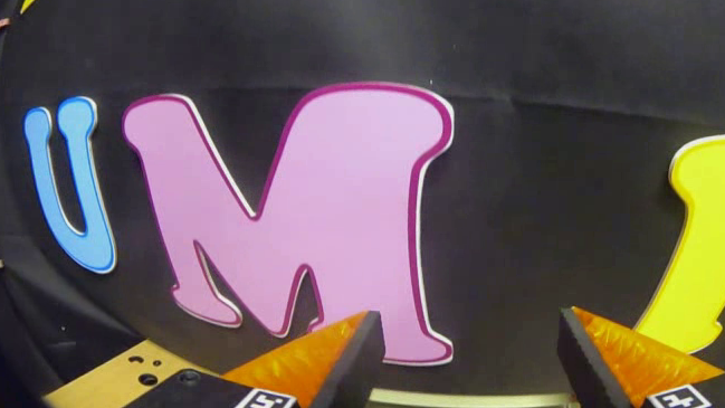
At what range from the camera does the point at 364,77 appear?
23.9 cm

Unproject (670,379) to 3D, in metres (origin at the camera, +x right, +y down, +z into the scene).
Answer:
(0.080, 0.064, 0.062)

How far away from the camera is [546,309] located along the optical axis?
0.883ft

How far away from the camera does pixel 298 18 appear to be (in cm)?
23.7

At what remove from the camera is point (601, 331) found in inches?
4.19

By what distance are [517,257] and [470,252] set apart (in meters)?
0.038

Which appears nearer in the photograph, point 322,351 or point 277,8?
point 322,351

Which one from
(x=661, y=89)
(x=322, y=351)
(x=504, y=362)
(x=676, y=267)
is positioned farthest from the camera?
(x=504, y=362)

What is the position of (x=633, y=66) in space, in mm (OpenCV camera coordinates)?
(181, -106, 174)

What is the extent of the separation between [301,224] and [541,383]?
31.4 cm

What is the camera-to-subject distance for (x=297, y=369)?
0.106 metres

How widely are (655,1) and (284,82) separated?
0.951 ft

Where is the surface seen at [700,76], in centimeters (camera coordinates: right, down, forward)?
(23.9, -10.2, 15.4)

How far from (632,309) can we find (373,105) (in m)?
0.301

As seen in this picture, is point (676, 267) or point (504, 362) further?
point (504, 362)

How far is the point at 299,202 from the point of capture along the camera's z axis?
29.2 centimetres

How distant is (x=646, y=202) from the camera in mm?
206

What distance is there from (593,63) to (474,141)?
107 millimetres

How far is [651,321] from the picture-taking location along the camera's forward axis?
24.0 cm

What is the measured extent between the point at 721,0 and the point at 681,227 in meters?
0.222

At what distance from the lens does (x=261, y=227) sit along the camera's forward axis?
315 millimetres

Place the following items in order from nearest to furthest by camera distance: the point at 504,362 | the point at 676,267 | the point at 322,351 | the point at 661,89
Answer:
the point at 322,351 → the point at 661,89 → the point at 676,267 → the point at 504,362
